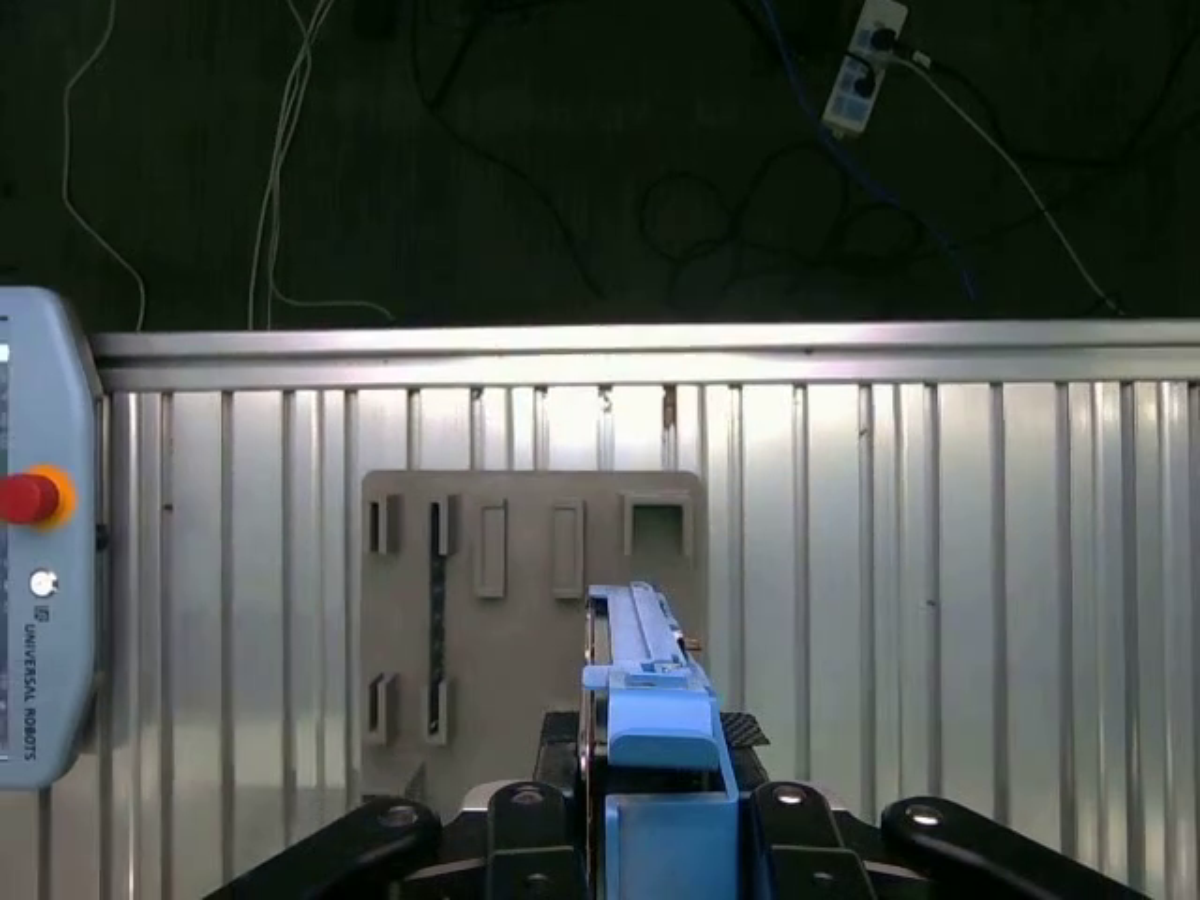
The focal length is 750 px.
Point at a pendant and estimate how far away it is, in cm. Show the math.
Pixel: (38, 621)
Edge pixels: (50, 293), (50, 786)
Size in pixels = 786 - 293 = 493 px
True size ~ 29.0 cm
Depth = focal length * true size / size in pixels = 750 * 29.0 / 493 = 44.1 cm
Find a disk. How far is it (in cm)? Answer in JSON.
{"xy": [651, 720], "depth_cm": 13.2}
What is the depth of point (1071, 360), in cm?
44.9
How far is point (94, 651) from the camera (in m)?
0.434
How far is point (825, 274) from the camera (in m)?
1.283
